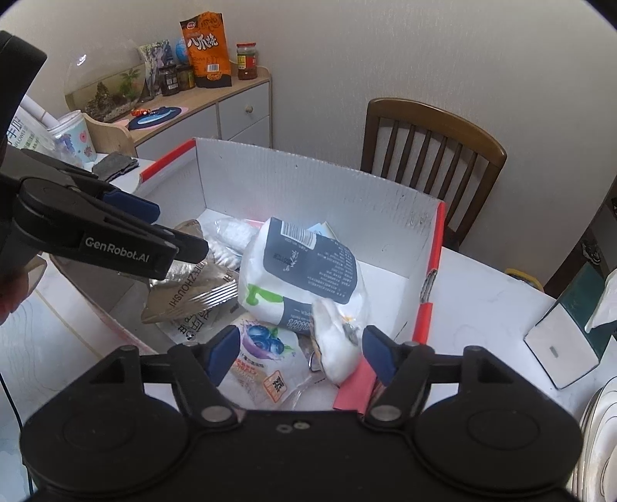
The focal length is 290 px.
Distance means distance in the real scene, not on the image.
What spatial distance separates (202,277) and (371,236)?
0.557 feet

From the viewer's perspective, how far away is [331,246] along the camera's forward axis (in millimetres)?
246

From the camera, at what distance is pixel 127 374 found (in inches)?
2.63

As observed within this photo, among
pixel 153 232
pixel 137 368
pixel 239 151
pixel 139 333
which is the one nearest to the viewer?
pixel 137 368

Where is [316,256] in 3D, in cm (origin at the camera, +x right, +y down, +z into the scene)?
(1.1, -0.6, 23.7)

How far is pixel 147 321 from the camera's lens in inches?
8.09

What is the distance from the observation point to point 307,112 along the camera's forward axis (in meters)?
0.916

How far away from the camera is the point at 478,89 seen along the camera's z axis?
61.2 cm

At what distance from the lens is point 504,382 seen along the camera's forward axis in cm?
6.5

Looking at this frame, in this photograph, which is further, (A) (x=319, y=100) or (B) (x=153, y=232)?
(A) (x=319, y=100)

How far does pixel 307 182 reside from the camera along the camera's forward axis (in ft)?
0.908

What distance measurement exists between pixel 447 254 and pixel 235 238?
258 millimetres

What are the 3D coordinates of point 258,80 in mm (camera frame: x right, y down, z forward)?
(-151, -615, 812)

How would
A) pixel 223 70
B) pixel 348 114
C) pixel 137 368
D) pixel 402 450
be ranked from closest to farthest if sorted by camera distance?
pixel 402 450 < pixel 137 368 < pixel 223 70 < pixel 348 114

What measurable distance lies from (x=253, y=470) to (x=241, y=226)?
10.86 inches

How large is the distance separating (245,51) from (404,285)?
89.9 cm

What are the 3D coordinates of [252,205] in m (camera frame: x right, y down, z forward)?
(-0.060, -0.069, 0.331)

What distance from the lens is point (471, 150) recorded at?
69.0cm

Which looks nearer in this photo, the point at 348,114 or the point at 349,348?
the point at 349,348

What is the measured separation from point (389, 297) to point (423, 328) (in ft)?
0.467

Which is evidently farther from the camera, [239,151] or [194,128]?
[194,128]

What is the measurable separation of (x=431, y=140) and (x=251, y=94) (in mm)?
595

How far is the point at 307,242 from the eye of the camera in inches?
9.19
